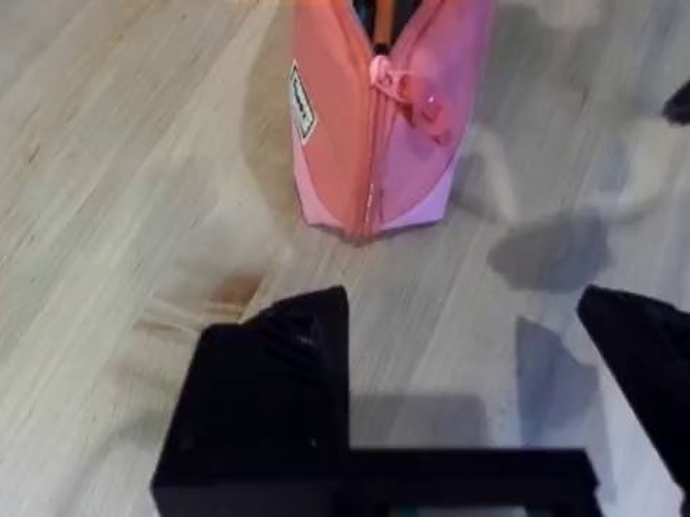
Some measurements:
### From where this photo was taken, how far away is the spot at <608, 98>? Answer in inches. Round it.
About 13 in.

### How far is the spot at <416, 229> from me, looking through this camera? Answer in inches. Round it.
It's 11 in away.

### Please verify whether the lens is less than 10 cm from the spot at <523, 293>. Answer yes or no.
no

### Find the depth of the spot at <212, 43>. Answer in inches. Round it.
13 in from the camera.

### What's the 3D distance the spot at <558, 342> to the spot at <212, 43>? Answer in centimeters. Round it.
About 26 cm apart.

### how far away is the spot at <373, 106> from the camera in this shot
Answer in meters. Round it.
It's 0.21 m away.

